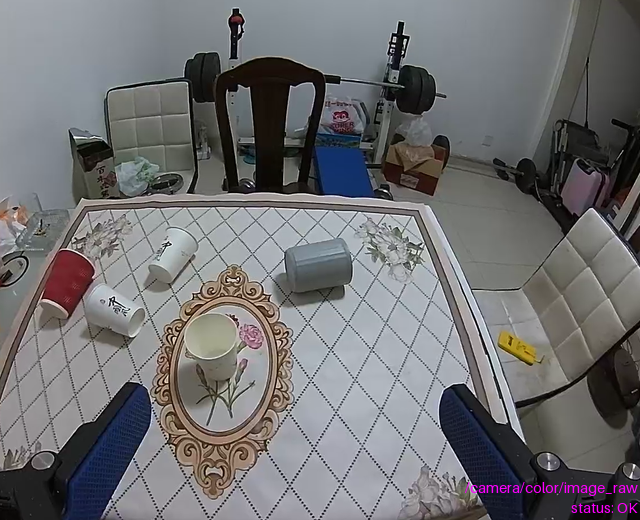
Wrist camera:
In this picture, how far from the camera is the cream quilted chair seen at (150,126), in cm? 130.7
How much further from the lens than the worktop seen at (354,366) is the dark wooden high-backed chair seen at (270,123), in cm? 75.5
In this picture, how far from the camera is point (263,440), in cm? 41.9
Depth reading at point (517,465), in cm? 6.7
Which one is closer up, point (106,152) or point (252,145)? point (106,152)
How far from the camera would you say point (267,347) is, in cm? 52.7
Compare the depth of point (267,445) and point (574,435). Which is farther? point (574,435)
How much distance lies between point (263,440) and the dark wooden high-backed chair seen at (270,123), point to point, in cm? 115.9
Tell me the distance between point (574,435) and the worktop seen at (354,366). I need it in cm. 139.3
